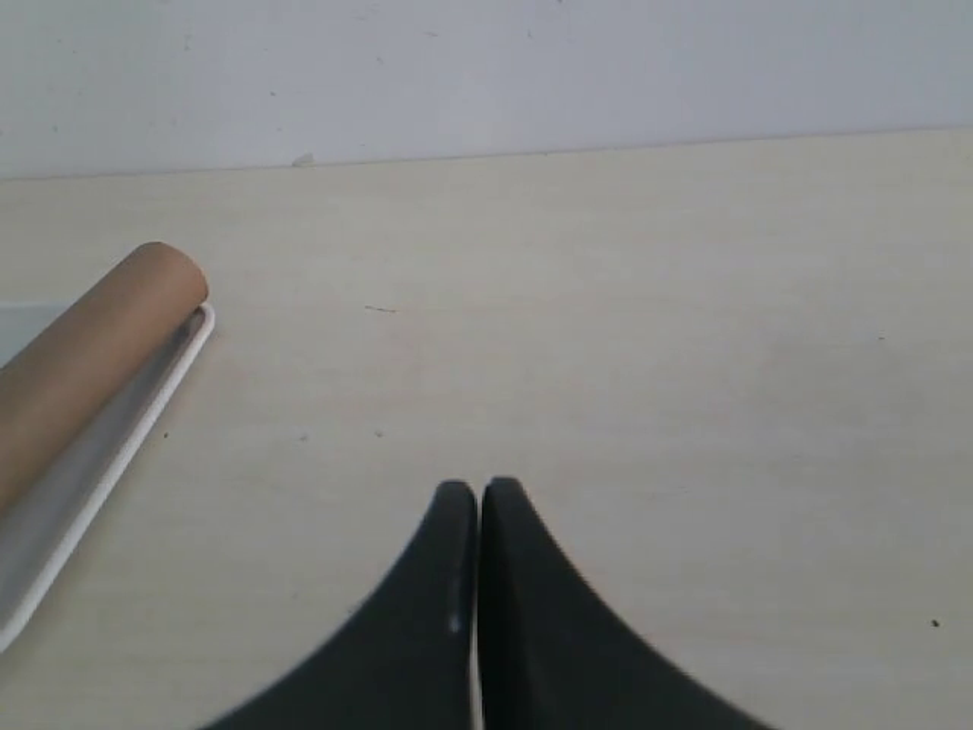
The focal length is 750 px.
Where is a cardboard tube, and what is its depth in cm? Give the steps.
Position in the image: (63, 379)
Endpoints: (39, 335), (108, 399)
Apparent size = sqrt((108 - 39)**2 + (399 - 335)**2) = 94 px
Real size ~ 4.9 cm
Distance = focal length * real size / apparent size = 750 * 4.9 / 94 = 39.1 cm
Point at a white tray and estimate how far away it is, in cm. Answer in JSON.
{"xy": [41, 531], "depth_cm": 34.2}
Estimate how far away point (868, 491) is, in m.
0.324
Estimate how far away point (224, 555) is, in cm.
32.8
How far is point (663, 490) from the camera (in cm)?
33.4
